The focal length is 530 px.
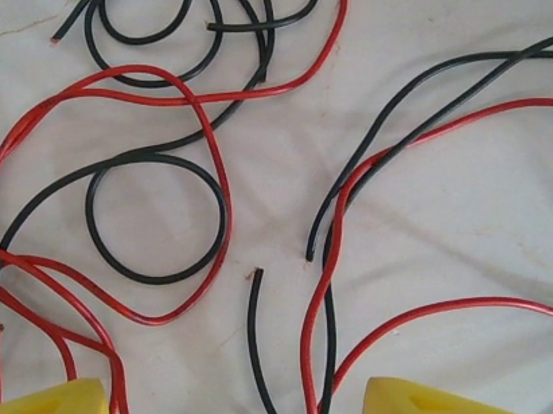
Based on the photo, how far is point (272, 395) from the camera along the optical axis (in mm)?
204

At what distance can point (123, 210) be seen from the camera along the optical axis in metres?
0.214

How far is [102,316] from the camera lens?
0.205 m

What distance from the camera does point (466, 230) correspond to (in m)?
0.221

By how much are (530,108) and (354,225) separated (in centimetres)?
9.1

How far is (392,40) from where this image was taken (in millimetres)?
235

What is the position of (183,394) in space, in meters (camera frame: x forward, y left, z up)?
(0.202, 0.036, -0.073)

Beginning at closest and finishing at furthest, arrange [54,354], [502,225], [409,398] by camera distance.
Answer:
[409,398]
[54,354]
[502,225]

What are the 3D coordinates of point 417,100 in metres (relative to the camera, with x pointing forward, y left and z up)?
(0.230, -0.059, 0.045)

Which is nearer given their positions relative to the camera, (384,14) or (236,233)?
(236,233)

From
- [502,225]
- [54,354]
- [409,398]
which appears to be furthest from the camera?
[502,225]

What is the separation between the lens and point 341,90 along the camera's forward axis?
9.02 inches

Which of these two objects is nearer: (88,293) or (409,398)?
(409,398)

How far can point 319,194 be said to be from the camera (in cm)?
22.0

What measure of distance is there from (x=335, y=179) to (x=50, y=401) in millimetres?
160

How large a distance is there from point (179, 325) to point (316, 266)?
0.059 meters

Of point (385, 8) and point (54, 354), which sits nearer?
point (54, 354)

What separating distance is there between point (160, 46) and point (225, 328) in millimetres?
123

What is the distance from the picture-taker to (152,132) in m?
0.220

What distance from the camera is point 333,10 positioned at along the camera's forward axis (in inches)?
9.28

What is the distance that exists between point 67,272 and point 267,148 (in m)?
0.094

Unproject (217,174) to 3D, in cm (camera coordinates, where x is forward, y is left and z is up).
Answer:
(21.9, 2.5, 1.4)

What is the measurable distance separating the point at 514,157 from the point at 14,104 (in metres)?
0.213
